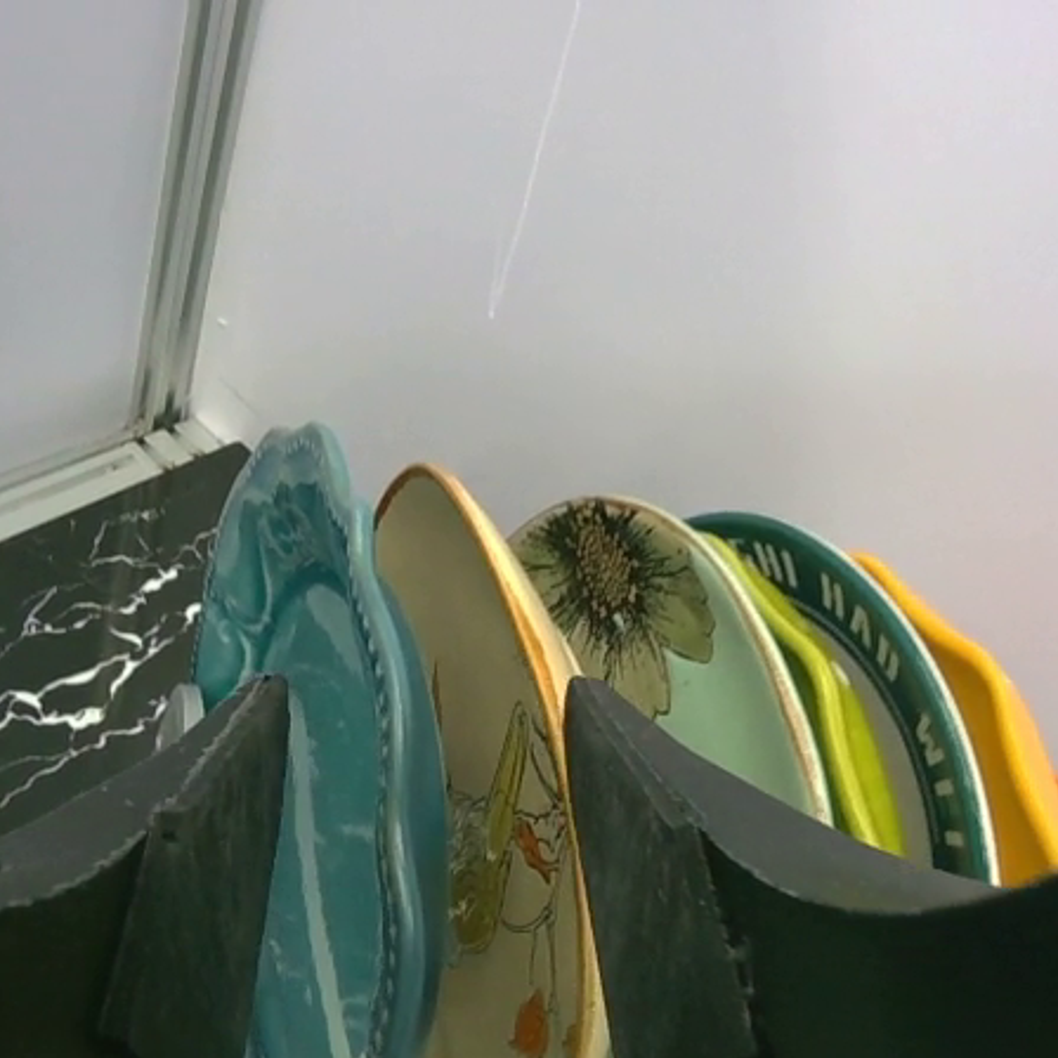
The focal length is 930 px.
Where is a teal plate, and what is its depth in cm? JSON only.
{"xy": [820, 579], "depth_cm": 24.5}
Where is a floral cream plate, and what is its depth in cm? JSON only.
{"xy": [516, 1056], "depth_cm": 21.6}
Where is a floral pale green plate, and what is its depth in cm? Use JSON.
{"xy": [652, 615], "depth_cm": 24.8}
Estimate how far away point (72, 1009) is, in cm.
6.0
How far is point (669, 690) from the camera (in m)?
0.239
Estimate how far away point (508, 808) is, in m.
0.227
